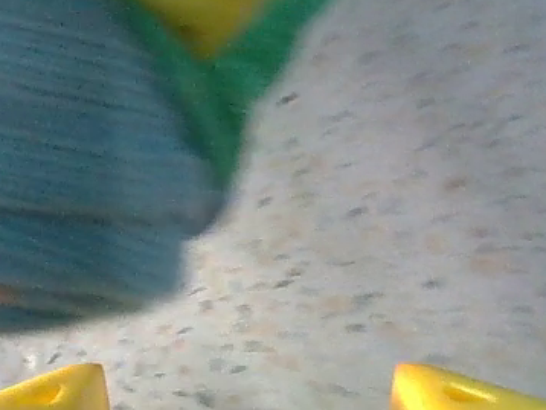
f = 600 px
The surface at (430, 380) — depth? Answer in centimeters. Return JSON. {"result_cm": 8.5}
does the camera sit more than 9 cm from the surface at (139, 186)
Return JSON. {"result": false}
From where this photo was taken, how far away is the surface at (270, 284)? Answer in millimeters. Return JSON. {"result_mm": 143}
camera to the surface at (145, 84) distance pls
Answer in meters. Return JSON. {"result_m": 0.064}
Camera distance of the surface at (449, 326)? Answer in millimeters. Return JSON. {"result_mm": 139}
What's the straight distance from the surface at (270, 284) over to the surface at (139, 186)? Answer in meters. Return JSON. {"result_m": 0.081}
